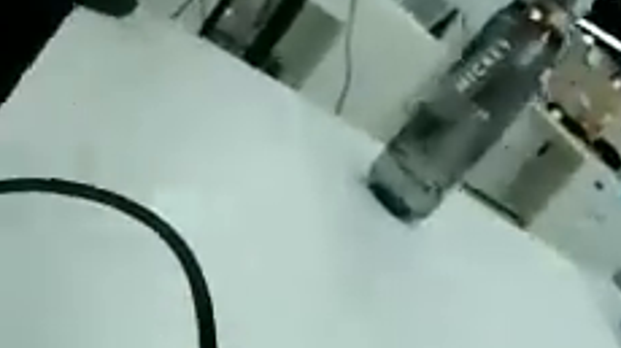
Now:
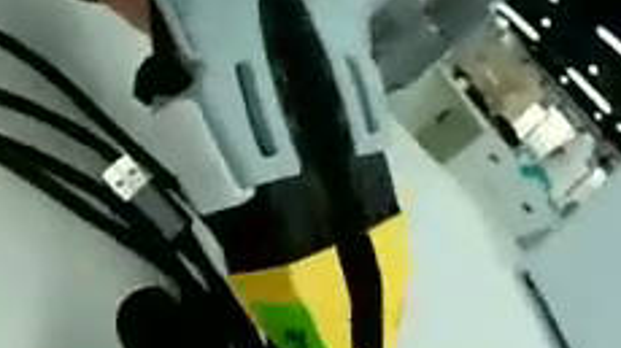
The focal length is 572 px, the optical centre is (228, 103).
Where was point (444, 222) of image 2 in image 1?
[526, 303]
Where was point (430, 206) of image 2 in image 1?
[510, 289]
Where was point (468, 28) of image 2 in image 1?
[520, 102]
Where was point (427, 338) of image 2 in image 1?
out of view
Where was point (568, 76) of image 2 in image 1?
out of view
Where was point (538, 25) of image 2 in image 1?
out of view
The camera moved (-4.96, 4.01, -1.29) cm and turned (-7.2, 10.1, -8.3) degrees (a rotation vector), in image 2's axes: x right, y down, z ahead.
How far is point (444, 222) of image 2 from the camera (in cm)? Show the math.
In image 1: (526, 303)
Lens distortion: too large to triangulate
Depth by eye: about 54.5 cm
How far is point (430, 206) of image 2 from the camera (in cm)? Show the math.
In image 1: (510, 289)
Lens distortion: too large to triangulate
Depth by eye: about 54.7 cm
